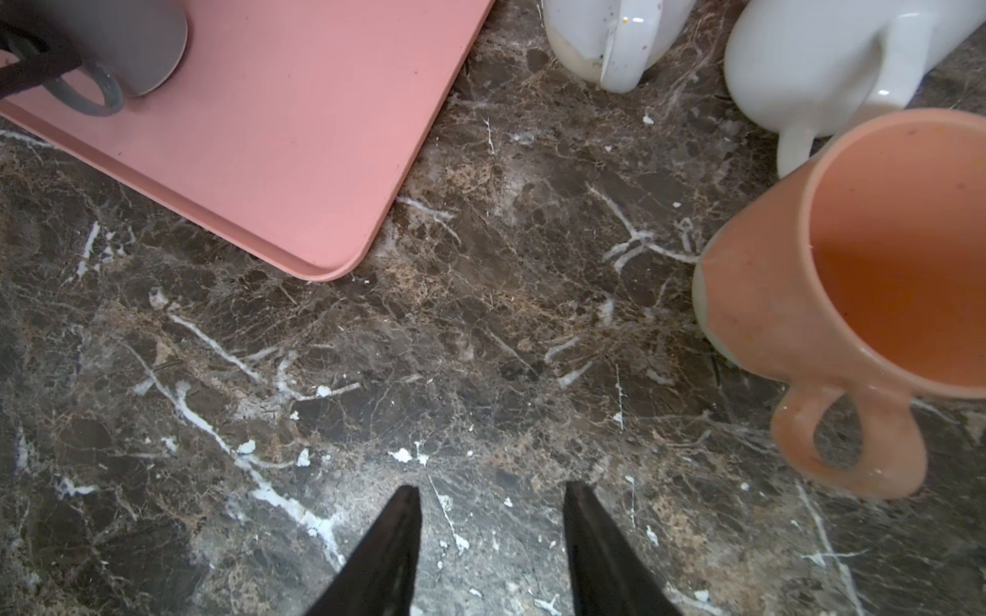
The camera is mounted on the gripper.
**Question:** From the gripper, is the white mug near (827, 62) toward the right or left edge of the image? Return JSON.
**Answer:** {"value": "right"}

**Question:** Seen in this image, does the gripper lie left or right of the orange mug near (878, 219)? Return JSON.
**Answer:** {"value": "left"}

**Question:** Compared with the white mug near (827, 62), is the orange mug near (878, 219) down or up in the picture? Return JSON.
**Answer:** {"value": "down"}

